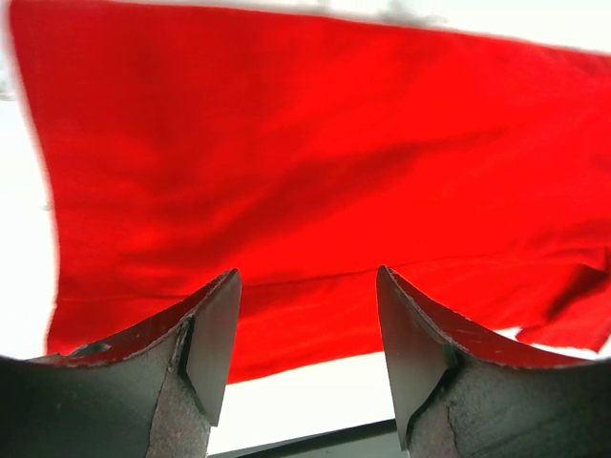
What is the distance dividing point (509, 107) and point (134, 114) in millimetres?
178

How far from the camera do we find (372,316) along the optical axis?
0.255 metres

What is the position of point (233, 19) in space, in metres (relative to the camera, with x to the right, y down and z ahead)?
(-0.028, -0.077, 0.135)

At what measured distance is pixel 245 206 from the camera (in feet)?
0.592

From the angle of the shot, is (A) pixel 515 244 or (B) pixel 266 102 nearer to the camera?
(B) pixel 266 102

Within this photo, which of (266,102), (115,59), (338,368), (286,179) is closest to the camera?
(115,59)

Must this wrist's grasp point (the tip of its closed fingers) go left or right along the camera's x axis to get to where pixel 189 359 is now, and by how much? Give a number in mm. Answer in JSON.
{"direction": "left", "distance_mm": 27}

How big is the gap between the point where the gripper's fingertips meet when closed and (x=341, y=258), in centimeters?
7.2

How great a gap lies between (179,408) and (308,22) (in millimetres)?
138

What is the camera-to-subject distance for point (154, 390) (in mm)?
70

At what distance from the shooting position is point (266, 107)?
6.18 inches

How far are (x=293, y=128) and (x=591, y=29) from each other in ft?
0.522

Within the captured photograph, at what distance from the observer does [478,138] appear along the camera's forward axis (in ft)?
0.647

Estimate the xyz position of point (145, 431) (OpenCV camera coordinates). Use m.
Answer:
(-0.030, 0.037, 0.068)

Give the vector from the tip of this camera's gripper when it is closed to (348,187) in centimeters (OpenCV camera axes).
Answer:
(2.1, -4.1, 4.1)

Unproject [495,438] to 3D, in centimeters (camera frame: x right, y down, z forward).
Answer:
(2.9, 3.3, 5.9)

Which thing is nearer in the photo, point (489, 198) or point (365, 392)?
point (489, 198)

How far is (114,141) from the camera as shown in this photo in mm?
146

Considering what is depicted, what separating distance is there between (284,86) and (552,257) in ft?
0.788

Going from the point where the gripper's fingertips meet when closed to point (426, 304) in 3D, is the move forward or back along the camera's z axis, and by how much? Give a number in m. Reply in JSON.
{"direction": "back", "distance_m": 0.046}

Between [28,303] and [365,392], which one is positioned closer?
[28,303]

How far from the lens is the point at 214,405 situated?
11.1cm

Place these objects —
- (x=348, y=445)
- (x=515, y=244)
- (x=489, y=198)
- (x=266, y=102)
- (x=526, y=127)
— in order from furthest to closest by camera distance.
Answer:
1. (x=348, y=445)
2. (x=515, y=244)
3. (x=489, y=198)
4. (x=526, y=127)
5. (x=266, y=102)

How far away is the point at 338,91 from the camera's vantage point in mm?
162

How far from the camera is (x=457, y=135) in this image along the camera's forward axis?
0.633ft

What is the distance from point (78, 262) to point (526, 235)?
0.268m

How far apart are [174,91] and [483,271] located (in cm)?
22.8
